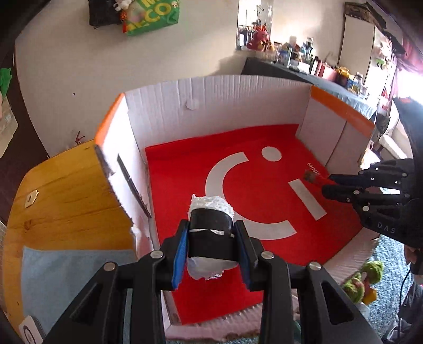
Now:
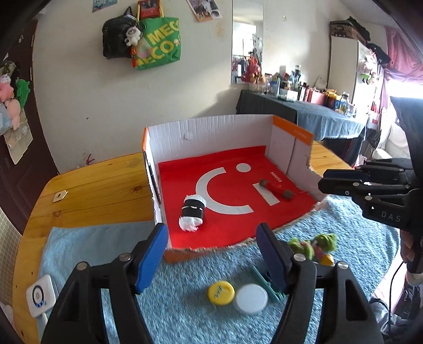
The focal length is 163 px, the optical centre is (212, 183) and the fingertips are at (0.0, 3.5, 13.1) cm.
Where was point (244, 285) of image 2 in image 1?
out of view
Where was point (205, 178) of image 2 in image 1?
[219, 170]
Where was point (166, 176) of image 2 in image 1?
[159, 167]
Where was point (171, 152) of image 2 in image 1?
[165, 130]
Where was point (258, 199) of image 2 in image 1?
[300, 209]
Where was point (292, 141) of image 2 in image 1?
[340, 126]
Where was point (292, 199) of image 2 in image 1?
[341, 209]
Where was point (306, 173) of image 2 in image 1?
[354, 171]
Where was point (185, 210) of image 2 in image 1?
[198, 238]
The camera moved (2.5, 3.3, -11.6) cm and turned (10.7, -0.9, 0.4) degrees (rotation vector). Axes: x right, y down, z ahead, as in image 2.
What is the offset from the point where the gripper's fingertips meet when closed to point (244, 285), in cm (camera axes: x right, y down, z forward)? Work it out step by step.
Same point in image 1: out of view, so can't triangulate
Depth by eye ≈ 16.0 cm
Right of the camera ≈ 3.8 cm
Down from the camera ≈ 11.9 cm
Offset = (right, down, depth) − fingertips = (3.8, 11.9, 16.0) − (0.0, 3.5, 13.1) = (3.8, 8.4, 2.9) cm
Between the fingers? no
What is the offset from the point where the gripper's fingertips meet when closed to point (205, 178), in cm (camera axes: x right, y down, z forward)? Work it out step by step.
Same point in image 1: (219, 170)
Lens distortion: small
With the camera's turn undone = (219, 170) rotated by (-10.7, 0.9, -0.4) degrees = (222, 200)
Shift in y = 200 − 178 = 22 px
Pixels from centre = 200 − 183 = 17 px
Depth = (focal length × move down − pixels from centre × move ahead) ÷ shift = (163 × 3.3 − 17 × (-11.6)) ÷ 22 = (537.9 − (-197.2)) ÷ 22 = 735.1 ÷ 22 = 33.4 cm
Right of the camera = (x − centre x) × depth ÷ focal length = (205 − 212) × 33.4 ÷ 163 = -1.4 cm
Down from the camera = (y − centre y) × depth ÷ focal length = (178 − 183) × 33.4 ÷ 163 = -1.0 cm
Offset = (right, down, depth) − fingertips = (-1.4, -1.0, 33.4) − (0.0, 3.5, 13.1) = (-1.4, -4.5, 20.3) cm
Between the fingers? no
